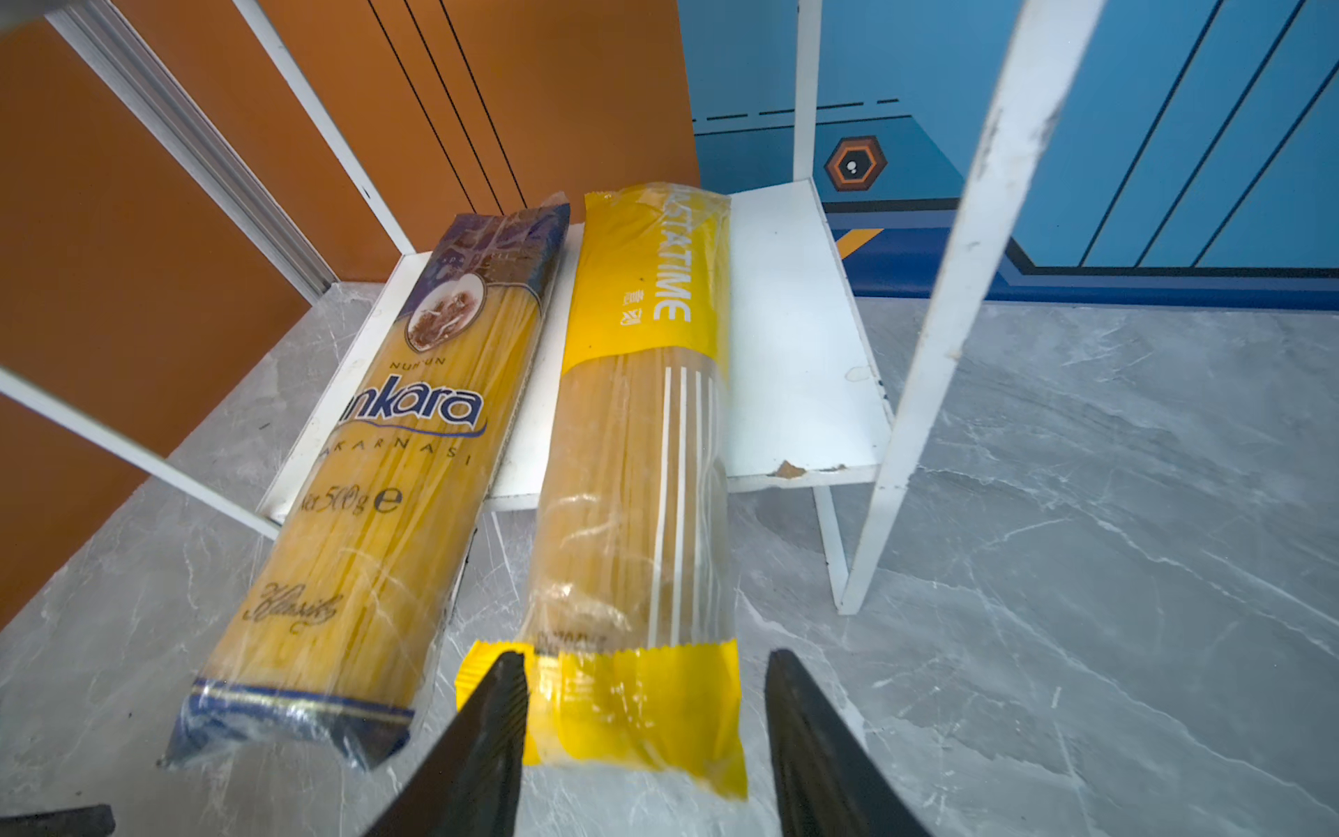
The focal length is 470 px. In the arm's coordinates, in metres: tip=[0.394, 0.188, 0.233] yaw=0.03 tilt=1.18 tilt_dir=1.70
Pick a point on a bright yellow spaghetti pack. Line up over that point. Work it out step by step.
Bright yellow spaghetti pack: at (630, 649)
Going straight down, the gripper lands at: (667, 694)
Error right in the picture ≈ -0.009 m
Error up in the picture ≈ 0.009 m
Picture right, in the arm's axes = (cos(yaw), sin(yaw)) = (cos(0.03), sin(0.03)) = (1.000, 0.030)
Picture up, in the arm's axes = (-sin(yaw), cos(yaw)) = (-0.030, 1.000)
Move = error right × picture right + error up × picture up = -0.009 × (1.000, 0.030) + 0.009 × (-0.030, 1.000) = (-0.009, 0.009) m
Goal = tip + move = (0.394, 0.188) + (-0.009, 0.009) = (0.385, 0.197) m
Length of the move = √((-0.009)² + 0.009²) = 0.013 m
Lined up before moving (within 0.02 m)? 0.013 < 0.02, so yes
